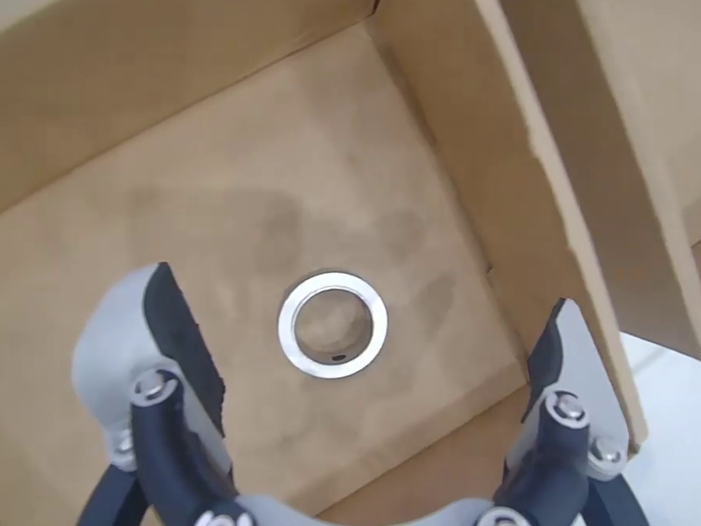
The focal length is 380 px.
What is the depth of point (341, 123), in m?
0.17
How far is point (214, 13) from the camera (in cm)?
11.7
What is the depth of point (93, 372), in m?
0.07
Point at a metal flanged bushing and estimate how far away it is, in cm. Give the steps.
Pixel: (345, 362)
Edges: (277, 325), (387, 325)
Span in the image = 387 - 277 = 110 px
Real span: about 4.9 cm
Distance from the camera = focal length * real span / span in the image = 380 * 4.9 / 110 = 16.9 cm
